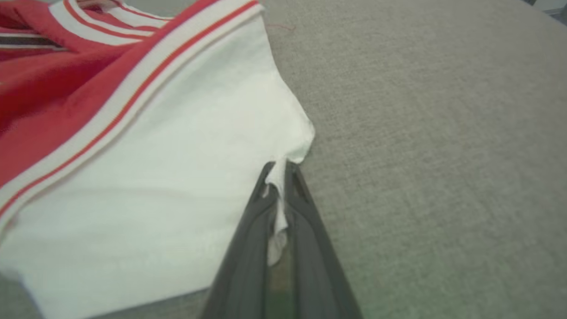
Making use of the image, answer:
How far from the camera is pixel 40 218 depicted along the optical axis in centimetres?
8.4

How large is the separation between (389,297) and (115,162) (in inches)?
4.74

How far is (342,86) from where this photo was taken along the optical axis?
0.404 feet

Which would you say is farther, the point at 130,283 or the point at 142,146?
the point at 142,146

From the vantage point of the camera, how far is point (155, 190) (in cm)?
9.2

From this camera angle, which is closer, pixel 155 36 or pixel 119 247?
pixel 119 247

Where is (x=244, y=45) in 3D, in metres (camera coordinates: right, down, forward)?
(-0.020, -0.060, 0.117)

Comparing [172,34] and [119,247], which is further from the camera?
[172,34]

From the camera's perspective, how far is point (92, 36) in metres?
0.133

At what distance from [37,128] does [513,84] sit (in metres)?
0.249

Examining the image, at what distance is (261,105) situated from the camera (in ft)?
0.371

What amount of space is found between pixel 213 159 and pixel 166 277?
47 millimetres

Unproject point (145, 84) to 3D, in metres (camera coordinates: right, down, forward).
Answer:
(-0.065, -0.036, 0.106)

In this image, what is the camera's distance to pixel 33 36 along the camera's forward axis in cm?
13.6

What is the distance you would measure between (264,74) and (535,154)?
0.441ft

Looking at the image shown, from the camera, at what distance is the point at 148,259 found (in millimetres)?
79

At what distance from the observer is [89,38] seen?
13.2 cm

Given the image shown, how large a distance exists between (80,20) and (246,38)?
0.120 m

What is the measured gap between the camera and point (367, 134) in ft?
0.349

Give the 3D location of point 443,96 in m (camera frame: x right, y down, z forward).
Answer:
(0.083, -0.033, 0.116)

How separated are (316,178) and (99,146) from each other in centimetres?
9.8
